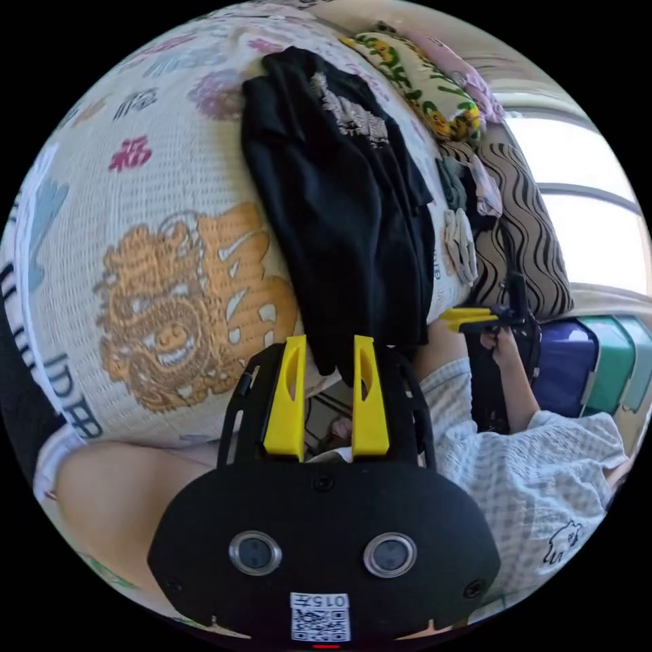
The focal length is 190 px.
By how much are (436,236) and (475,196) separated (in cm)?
47.3

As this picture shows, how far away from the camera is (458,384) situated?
1.360 feet

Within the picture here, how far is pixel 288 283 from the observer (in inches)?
8.13

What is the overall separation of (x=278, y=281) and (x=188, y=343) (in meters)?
0.112

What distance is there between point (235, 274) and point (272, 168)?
0.131 meters

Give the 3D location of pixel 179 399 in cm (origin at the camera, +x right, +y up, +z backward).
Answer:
(-14.0, -6.2, -14.0)

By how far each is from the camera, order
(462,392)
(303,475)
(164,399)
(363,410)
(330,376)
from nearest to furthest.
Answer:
(303,475), (363,410), (164,399), (330,376), (462,392)

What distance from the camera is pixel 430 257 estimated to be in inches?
16.09

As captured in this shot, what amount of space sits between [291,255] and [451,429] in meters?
0.450

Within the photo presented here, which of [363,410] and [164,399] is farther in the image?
[164,399]

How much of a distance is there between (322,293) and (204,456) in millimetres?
224

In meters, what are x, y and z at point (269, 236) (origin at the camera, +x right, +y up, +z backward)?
(-0.065, 0.105, -0.187)

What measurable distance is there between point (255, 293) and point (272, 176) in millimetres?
137

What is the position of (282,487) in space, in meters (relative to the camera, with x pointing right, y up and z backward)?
(-0.014, -0.045, -0.044)

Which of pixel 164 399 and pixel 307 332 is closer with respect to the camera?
pixel 164 399

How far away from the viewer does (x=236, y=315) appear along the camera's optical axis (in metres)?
0.172

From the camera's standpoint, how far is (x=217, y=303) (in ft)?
0.524

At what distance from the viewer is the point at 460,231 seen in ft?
1.719

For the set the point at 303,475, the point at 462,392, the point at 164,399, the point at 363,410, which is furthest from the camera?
the point at 462,392

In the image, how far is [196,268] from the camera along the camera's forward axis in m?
0.144

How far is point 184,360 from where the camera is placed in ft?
0.467

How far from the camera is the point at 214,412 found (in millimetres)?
164

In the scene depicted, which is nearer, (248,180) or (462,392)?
(248,180)
